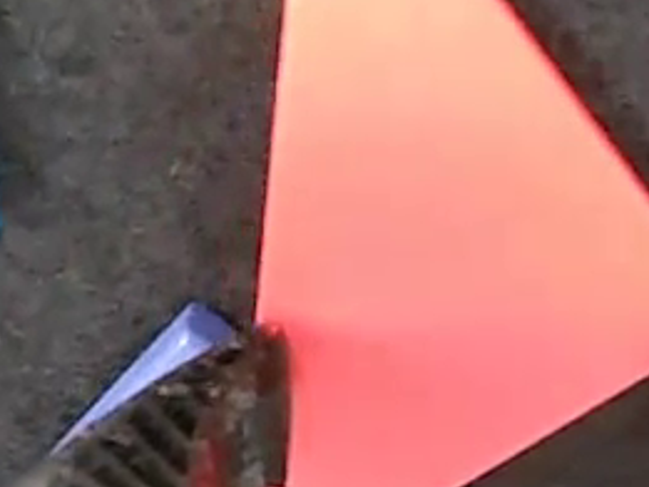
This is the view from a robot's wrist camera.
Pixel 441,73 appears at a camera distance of 11 cm.
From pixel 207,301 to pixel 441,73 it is 4 cm.
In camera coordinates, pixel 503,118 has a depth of 11 cm.
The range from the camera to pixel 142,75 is 11 cm.
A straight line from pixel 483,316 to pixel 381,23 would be 3 cm long.
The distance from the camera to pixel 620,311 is 12 cm.
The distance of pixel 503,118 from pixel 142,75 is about 4 cm.
